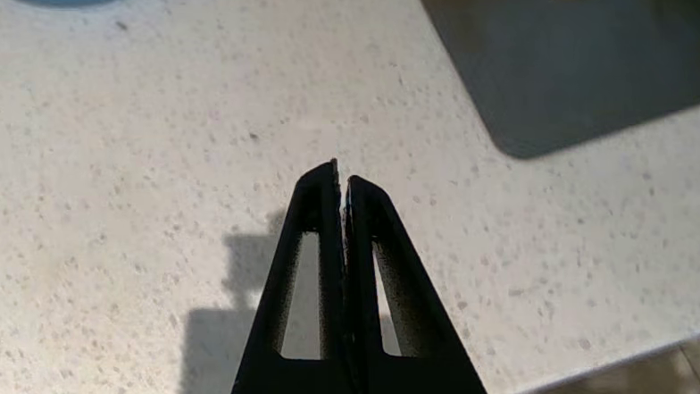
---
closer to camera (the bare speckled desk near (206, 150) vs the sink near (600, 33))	The bare speckled desk.
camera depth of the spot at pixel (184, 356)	26.5 centimeters.
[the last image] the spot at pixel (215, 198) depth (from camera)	29.6 centimeters.
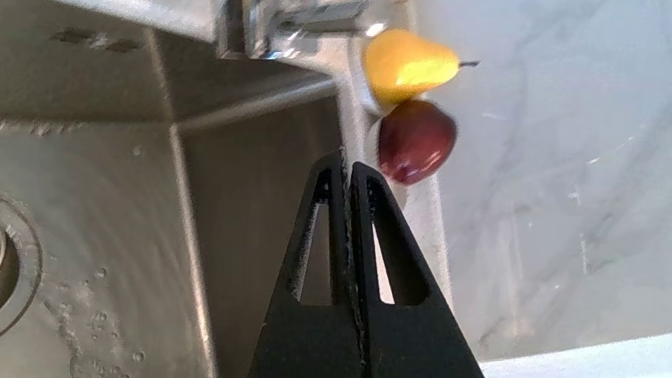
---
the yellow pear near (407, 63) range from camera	48.8 centimeters.
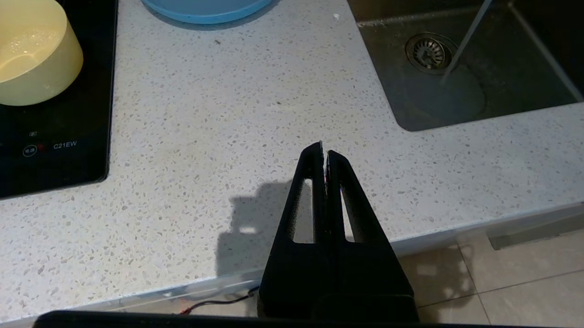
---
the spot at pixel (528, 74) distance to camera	62.7 centimeters.
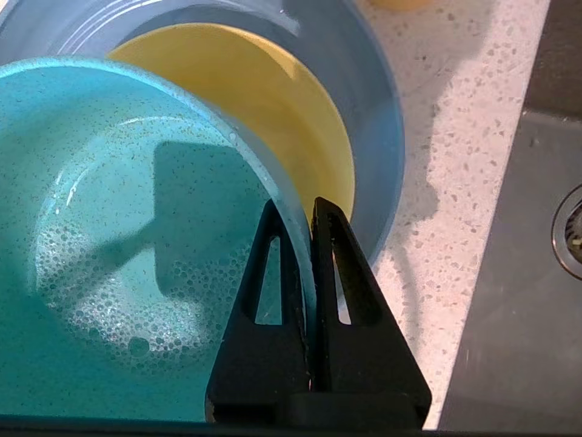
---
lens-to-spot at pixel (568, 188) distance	46.3 centimeters.
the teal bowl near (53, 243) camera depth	15.4 centimeters.
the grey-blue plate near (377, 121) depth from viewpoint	19.7 centimeters.
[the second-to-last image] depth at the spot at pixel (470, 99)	60.4 centimeters.
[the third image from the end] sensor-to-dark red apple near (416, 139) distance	48.1 centimeters.
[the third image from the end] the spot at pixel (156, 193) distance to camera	51.1 centimeters.
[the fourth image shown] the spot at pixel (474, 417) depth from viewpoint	48.4 centimeters.
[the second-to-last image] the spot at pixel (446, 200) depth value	27.6 centimeters.
